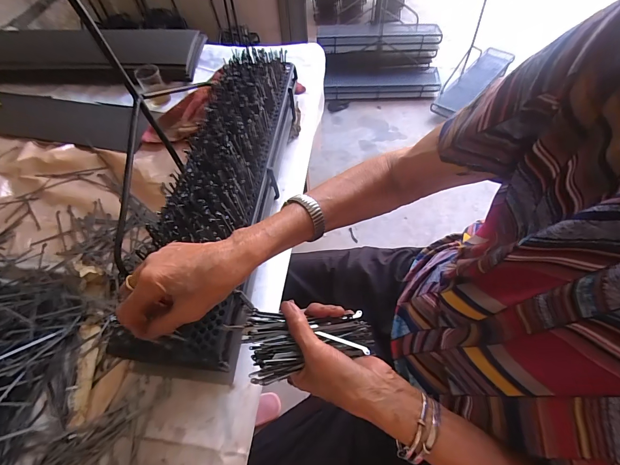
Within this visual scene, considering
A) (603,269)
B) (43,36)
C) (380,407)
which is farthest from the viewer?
(43,36)

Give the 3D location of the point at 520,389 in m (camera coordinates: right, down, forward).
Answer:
(0.164, 0.122, 0.250)

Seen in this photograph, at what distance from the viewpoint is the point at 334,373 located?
0.29m

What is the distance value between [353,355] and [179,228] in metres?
0.27

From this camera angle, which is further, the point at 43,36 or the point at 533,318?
the point at 43,36

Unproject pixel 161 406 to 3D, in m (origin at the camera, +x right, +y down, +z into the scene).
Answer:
(-0.197, 0.229, 0.424)

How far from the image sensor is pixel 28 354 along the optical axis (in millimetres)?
444

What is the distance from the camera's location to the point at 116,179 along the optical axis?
0.65 m

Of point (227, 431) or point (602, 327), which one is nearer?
point (602, 327)

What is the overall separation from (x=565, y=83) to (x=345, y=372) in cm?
27.5

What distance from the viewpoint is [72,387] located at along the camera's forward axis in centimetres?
42.7

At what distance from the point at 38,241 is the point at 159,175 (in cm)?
23.5

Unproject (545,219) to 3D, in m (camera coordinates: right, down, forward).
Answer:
(0.191, -0.010, 0.261)

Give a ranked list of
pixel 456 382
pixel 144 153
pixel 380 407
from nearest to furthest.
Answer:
1. pixel 380 407
2. pixel 456 382
3. pixel 144 153

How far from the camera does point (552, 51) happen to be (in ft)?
0.74

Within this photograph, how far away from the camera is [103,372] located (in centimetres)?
44.8

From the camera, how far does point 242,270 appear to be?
1.007 ft

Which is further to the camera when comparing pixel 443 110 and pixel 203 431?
pixel 443 110

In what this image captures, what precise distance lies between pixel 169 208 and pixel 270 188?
174 millimetres

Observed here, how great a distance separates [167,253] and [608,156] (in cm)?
34.5

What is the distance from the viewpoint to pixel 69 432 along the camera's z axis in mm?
396

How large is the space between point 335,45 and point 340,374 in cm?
176.9

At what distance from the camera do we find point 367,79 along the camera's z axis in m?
1.71
